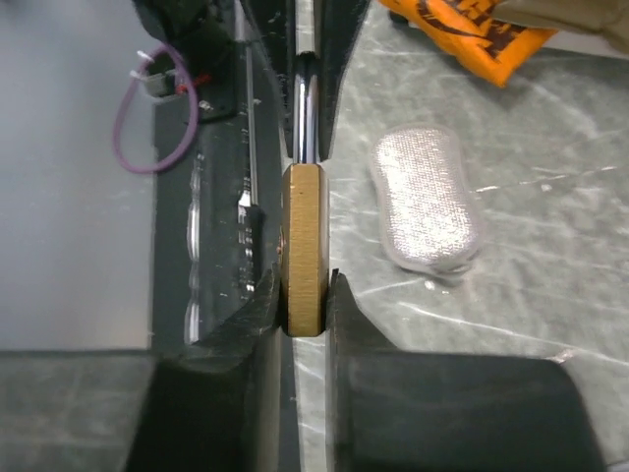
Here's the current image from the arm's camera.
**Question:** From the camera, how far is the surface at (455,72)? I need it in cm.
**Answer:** 41.9

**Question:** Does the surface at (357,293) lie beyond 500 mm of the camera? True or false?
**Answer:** false

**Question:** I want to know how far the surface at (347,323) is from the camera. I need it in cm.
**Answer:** 9.4

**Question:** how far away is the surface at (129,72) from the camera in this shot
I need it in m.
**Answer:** 0.535

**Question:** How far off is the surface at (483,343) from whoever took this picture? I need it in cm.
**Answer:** 33.1

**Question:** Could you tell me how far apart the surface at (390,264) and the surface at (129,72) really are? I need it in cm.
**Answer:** 45.1

